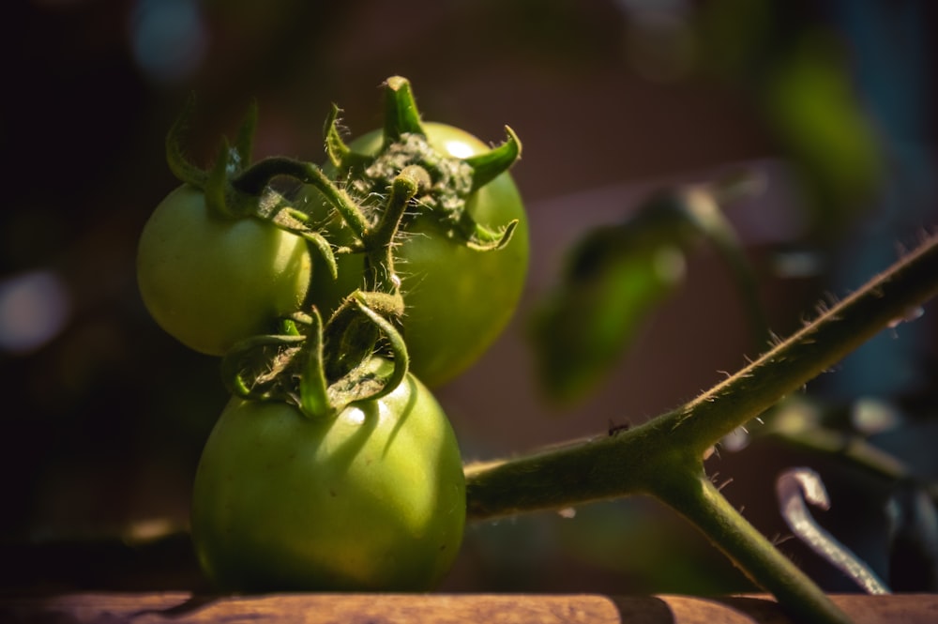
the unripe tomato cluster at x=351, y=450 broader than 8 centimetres No
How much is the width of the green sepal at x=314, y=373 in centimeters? 0.4 centimetres
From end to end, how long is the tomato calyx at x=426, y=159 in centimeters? 3.6 centimetres
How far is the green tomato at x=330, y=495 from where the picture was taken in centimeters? 21.7 centimetres
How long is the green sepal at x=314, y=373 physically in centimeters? 1.6 centimetres
